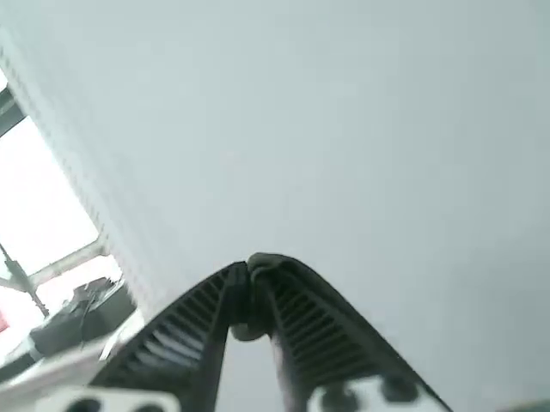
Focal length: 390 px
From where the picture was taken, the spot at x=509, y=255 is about 433 mm away.
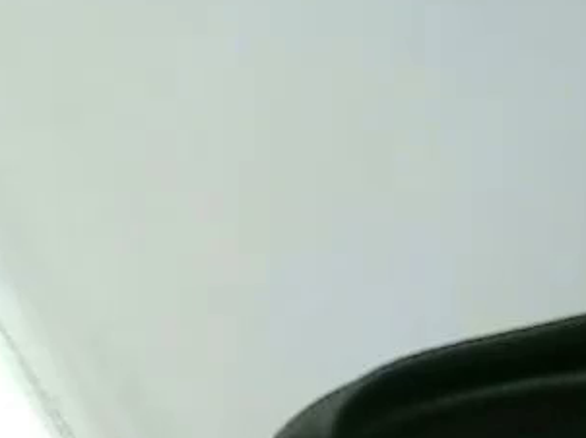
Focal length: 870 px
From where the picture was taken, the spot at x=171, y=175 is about 545 mm away.
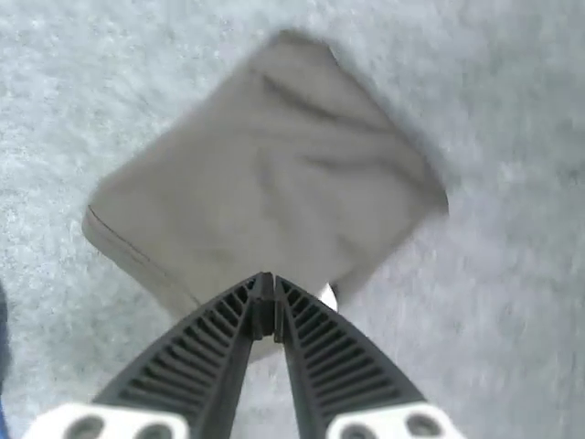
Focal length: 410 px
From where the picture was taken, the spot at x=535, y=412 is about 256 mm away.
